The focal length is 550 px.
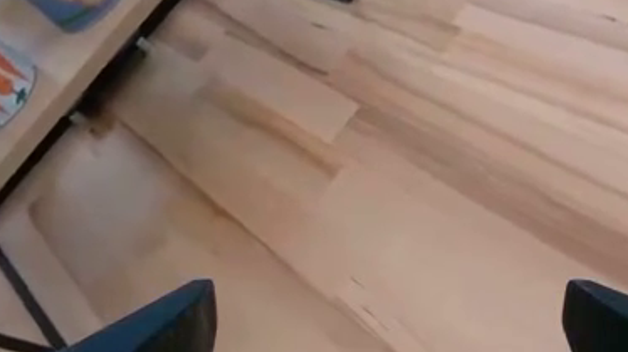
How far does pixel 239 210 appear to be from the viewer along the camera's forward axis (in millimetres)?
452

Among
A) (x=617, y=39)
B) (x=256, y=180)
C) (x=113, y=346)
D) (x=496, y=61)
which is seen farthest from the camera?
(x=256, y=180)

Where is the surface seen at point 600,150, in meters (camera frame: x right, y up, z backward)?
(0.184, 0.017, -0.339)

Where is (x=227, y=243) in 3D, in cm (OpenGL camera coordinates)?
(-6.9, -5.5, -44.0)

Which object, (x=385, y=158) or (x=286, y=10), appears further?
(x=286, y=10)

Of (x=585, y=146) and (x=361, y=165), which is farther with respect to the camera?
(x=361, y=165)

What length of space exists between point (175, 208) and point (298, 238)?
0.134m

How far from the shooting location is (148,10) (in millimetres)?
389

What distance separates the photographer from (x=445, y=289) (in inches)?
13.41

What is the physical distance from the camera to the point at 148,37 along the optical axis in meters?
0.637

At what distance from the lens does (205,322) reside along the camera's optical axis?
0.098m

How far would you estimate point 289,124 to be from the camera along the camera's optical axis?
18.61 inches

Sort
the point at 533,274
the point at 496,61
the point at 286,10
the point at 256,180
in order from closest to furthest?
the point at 533,274, the point at 496,61, the point at 256,180, the point at 286,10

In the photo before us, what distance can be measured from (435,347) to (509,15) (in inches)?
10.36

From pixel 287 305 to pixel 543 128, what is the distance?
217 millimetres

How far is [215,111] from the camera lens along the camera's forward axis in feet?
1.720

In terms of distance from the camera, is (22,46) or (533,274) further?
(22,46)

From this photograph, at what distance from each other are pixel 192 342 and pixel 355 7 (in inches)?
18.02

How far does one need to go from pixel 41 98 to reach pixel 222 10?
0.874 ft

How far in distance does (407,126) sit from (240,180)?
0.486 ft

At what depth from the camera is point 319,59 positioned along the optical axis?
49.6 centimetres

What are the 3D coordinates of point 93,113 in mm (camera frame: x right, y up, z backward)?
(-240, 68, -613)

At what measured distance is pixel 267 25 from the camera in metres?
0.552
